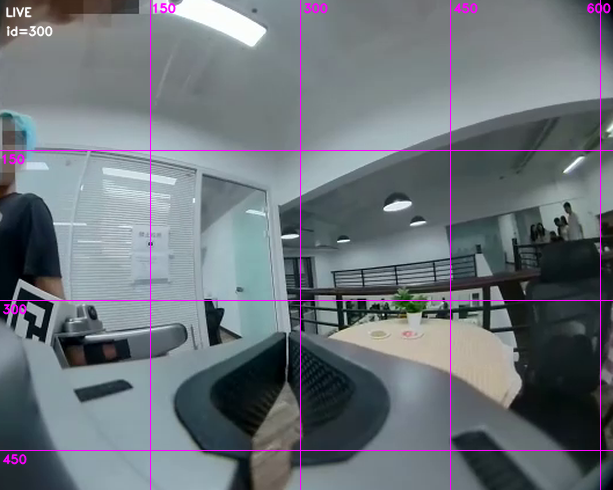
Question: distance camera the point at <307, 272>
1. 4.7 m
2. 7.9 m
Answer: 2

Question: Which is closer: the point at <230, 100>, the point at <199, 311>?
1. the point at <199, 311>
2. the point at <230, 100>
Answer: 1

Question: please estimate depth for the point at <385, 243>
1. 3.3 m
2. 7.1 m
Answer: 2

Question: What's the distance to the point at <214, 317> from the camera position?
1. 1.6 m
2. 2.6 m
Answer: 1

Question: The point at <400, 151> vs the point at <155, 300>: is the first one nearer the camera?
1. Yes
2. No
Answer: 2

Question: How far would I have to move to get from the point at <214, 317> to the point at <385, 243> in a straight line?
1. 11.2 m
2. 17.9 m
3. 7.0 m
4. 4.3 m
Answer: 3

